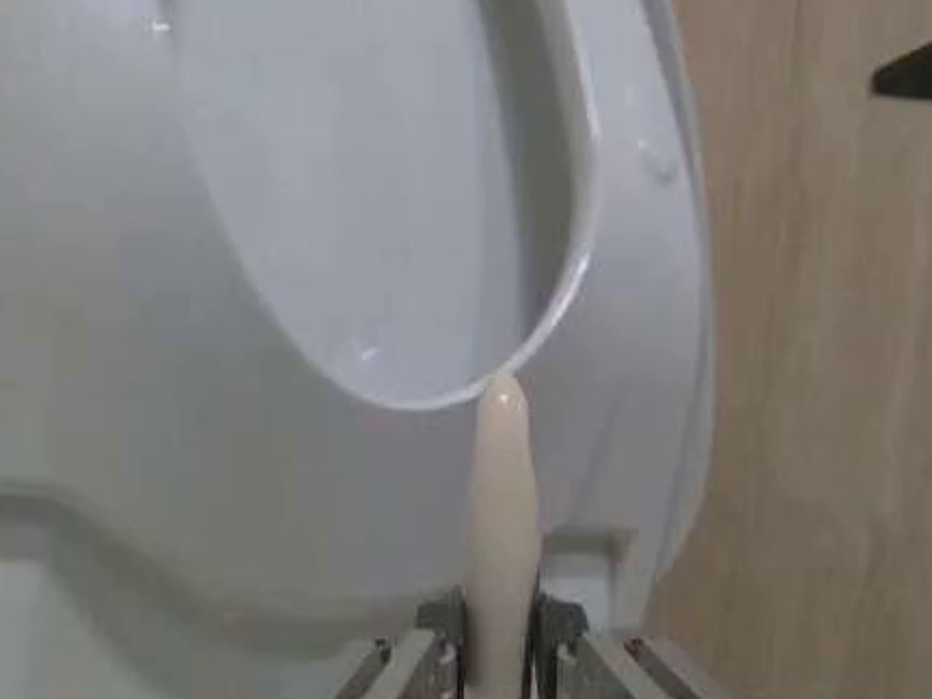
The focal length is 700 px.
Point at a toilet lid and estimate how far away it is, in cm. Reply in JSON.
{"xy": [359, 115], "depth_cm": 33.3}
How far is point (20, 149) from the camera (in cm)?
17.1
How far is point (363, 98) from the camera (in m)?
0.34
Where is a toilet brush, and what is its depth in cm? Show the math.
Pixel: (499, 523)
Edge pixels: (469, 536), (542, 539)
Span in the image = sqrt((542 - 469)**2 + (539 - 536)**2) = 73 px
Physical span ~ 2.0 cm
Depth = focal length * physical span / span in the image = 700 * 2.0 / 73 = 19.2 cm
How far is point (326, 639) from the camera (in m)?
0.28
